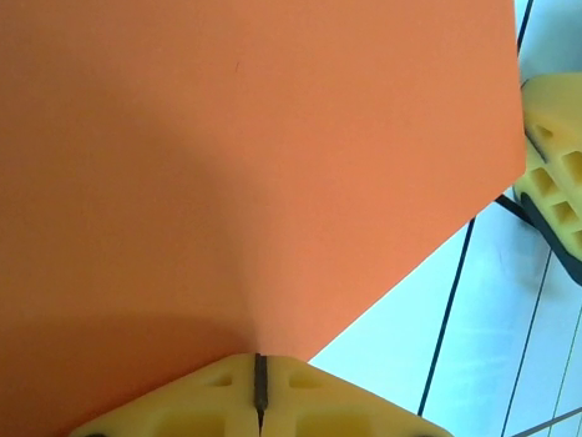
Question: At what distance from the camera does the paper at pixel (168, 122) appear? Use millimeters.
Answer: 70 millimeters from the camera.

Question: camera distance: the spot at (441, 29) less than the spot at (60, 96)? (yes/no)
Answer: No

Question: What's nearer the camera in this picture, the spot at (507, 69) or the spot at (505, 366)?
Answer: The spot at (507, 69), it seems.

